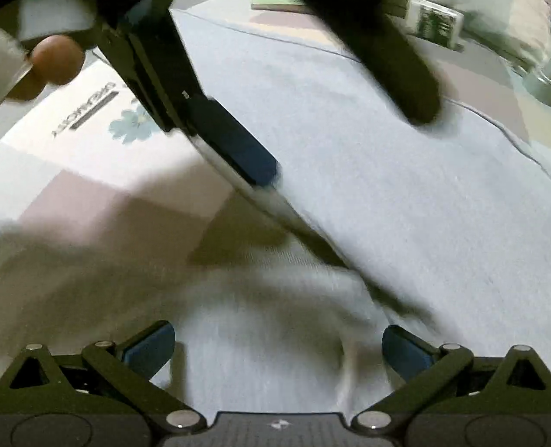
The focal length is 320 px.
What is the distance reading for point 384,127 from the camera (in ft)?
0.874

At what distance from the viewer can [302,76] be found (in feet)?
1.067

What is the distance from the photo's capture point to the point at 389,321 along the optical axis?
0.156 metres

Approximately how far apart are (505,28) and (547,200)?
1.286 feet

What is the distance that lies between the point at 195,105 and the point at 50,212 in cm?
16.9

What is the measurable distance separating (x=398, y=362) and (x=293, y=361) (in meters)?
0.057

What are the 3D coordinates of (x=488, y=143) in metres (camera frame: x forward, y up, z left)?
(0.259, 0.083, -0.205)

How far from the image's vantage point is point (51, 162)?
0.263m

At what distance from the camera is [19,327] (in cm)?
15.9

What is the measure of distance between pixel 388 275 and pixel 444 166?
0.130 metres

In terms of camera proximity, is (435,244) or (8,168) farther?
(8,168)

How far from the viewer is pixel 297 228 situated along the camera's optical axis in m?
0.199

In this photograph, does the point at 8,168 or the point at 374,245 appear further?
the point at 8,168

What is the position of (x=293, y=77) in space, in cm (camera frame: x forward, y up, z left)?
(32.6, 15.9, -1.9)

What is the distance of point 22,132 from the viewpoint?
30.5cm

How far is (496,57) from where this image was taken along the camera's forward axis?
0.409m

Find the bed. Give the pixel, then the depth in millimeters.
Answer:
(86, 195), 231 millimeters

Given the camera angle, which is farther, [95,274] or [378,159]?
[378,159]
